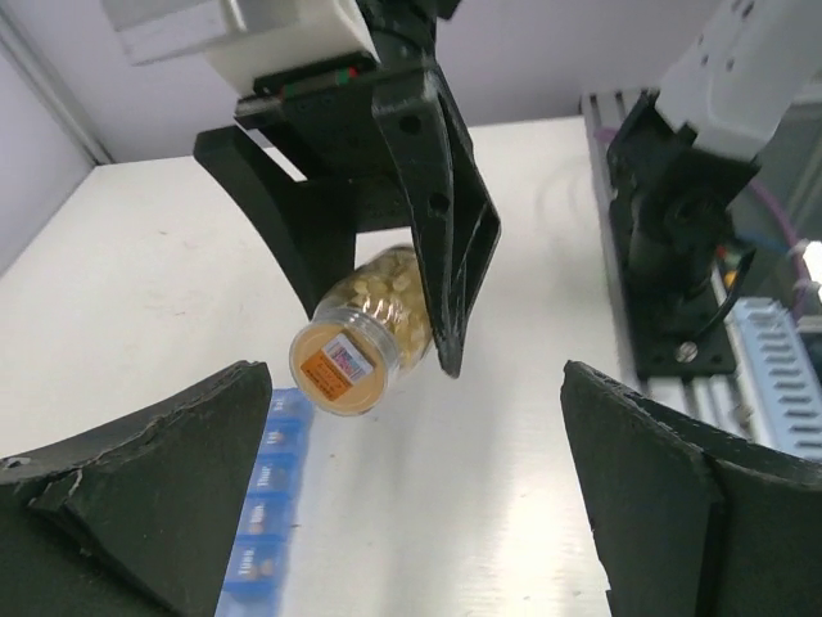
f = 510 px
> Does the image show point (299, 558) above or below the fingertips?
below
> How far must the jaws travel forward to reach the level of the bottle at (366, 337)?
2.7 centimeters
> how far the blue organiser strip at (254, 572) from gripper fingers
24.5 centimeters
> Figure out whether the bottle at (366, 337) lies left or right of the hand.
left
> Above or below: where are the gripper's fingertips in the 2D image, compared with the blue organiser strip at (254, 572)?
above
